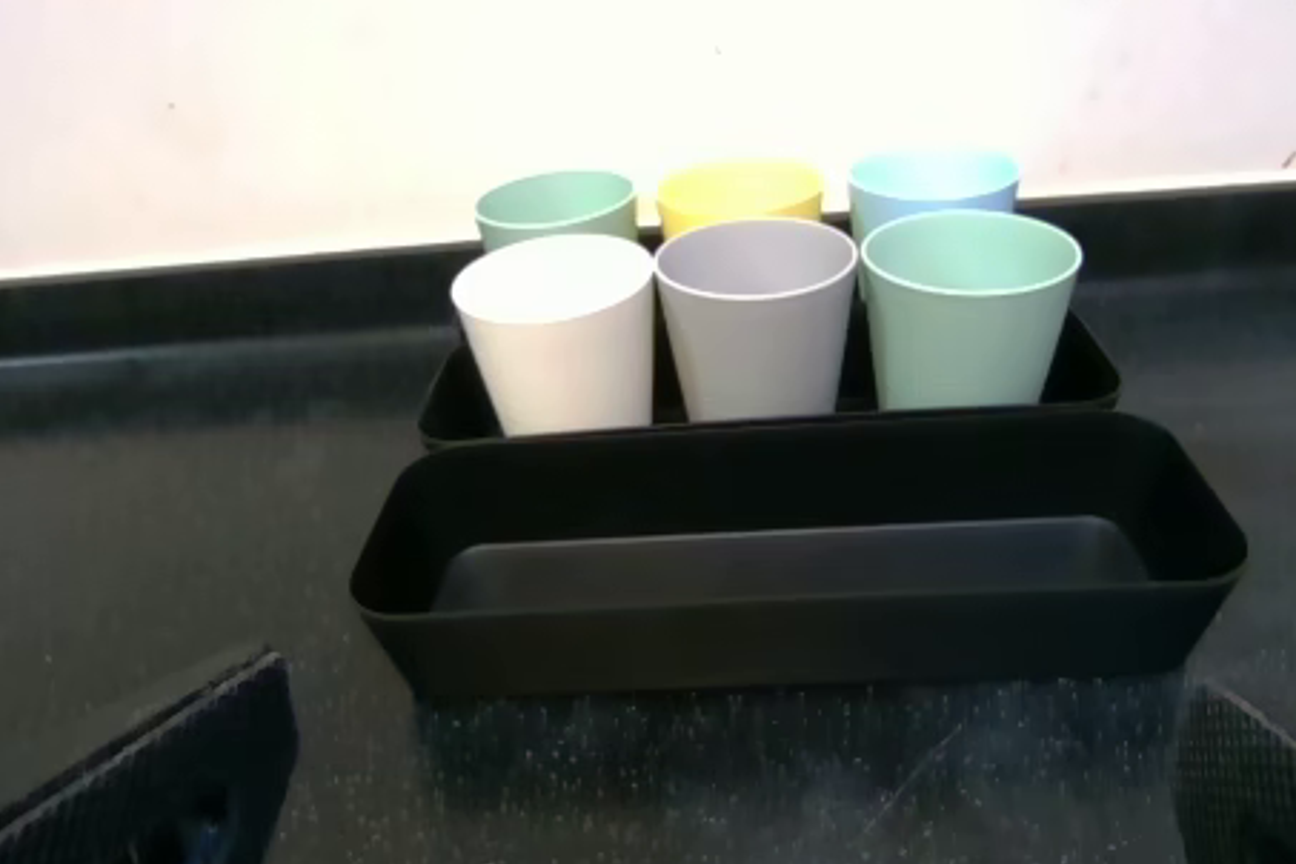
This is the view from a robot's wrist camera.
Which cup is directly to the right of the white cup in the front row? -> The grey cup is directly to the right of the white one.
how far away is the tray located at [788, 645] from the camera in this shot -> Around 27.4 cm.
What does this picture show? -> Two long black containers sit on a dark surface by a pale wall, the back one holding six pastel-coloured cups and the front one empty, with gripper fingers at the bottom corners.
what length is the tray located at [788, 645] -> Approximately 26.8 cm.
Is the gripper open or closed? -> It is open.
